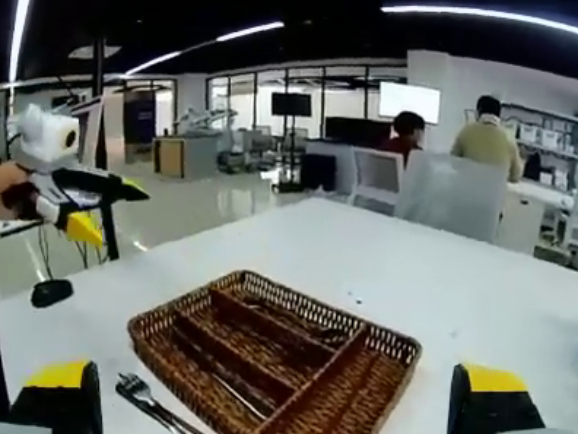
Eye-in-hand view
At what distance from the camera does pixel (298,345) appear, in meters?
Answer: 0.410 m.
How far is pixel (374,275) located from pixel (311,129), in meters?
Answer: 5.864 m.
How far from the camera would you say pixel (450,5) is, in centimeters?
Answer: 258.1 cm.
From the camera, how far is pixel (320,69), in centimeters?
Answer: 576.8 cm.
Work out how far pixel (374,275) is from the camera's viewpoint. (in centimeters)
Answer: 68.1 cm.
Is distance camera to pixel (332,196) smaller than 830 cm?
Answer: Yes.
